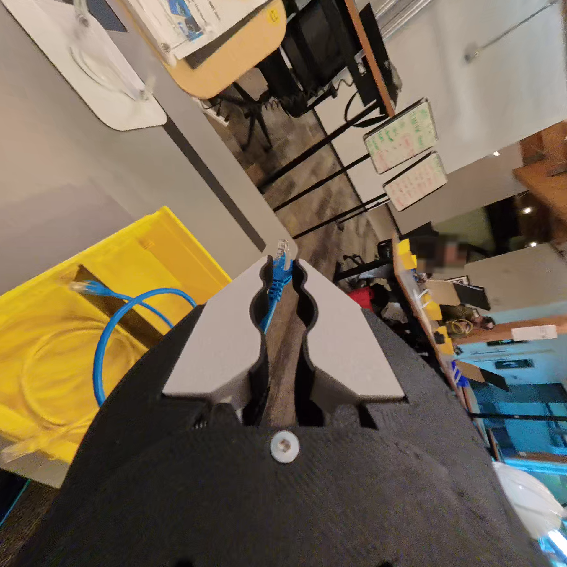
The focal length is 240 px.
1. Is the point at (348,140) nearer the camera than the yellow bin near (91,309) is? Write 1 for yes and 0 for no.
0
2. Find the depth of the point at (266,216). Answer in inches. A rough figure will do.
The camera is separated from the point at (266,216) by 30 in.
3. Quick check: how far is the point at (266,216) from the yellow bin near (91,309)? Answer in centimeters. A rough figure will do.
The estimated distance from the yellow bin near (91,309) to the point at (266,216) is 55 cm.
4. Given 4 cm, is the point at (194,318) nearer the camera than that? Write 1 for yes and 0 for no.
0
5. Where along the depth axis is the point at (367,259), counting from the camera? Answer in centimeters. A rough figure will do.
The estimated depth of the point at (367,259) from the camera is 408 cm.
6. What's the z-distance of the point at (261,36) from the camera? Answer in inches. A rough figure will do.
The estimated depth of the point at (261,36) from the camera is 17 in.
